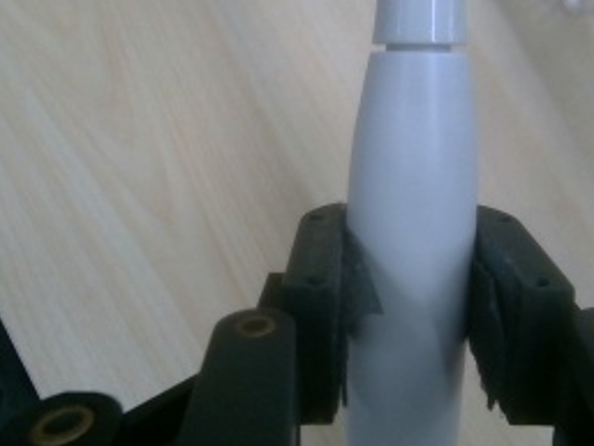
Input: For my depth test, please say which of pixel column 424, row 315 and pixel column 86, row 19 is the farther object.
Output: pixel column 86, row 19
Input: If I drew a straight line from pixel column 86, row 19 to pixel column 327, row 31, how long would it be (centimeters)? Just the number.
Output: 9
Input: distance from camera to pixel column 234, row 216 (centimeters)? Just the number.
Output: 18
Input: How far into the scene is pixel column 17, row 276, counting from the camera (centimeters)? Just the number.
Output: 18
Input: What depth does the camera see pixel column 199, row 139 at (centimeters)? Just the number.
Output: 18
